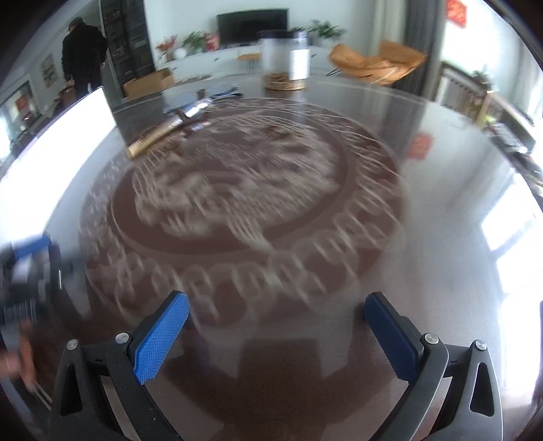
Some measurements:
Operator: From the camera, how far is the jar @ <283, 61>?
Robot: It's 274 mm away.
Operator: From the camera, how far is the gold box @ <153, 139>?
Robot: It's 221 mm away.
Operator: From the camera, how far is the wrapper @ <195, 109>?
Robot: It's 239 mm away.
